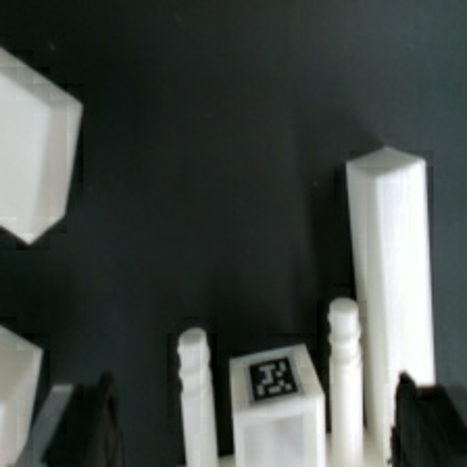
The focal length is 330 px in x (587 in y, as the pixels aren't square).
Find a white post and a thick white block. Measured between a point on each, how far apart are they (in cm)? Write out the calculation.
White post: pixel (192, 351), depth ≈ 14.5 cm
Thick white block: pixel (40, 121), depth ≈ 11.8 cm
Gap across the image ≈ 7.3 cm
Depth gap = 14.5 - 11.8 = 2.7 cm
Straight-line distance = √(gap across the image² + depth gap²) = √(7.3² + 2.7²) = 7.8 cm
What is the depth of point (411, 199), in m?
0.131
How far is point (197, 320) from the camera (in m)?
0.164
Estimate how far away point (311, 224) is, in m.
0.162
